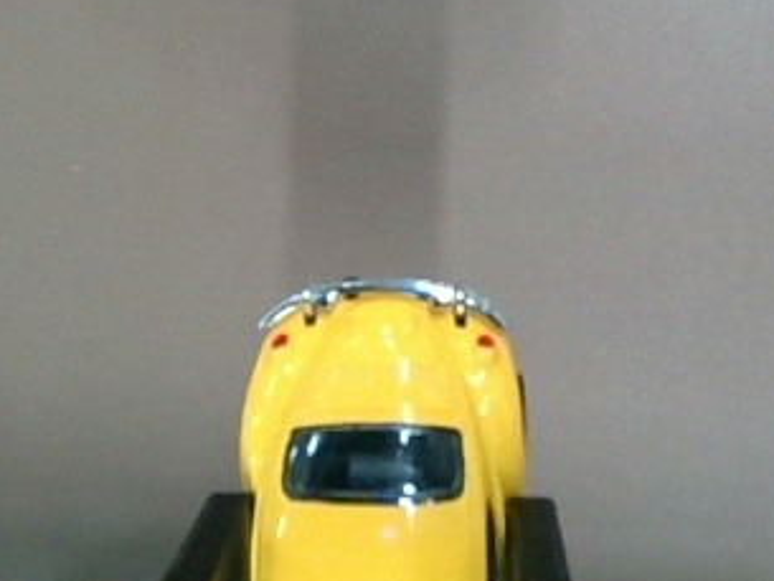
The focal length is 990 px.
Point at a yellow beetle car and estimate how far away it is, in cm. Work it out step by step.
Location: (384, 397)
Opposite edges: (252, 540), (503, 540)
Size in the image = 503 − 252 = 251 px
Actual size ≈ 3.7 cm
Depth = focal length × actual size ÷ size in the image = 990 × 3.7 ÷ 251 = 14.6 cm
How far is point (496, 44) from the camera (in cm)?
31.5
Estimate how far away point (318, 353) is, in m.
0.152
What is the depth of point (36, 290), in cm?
33.4
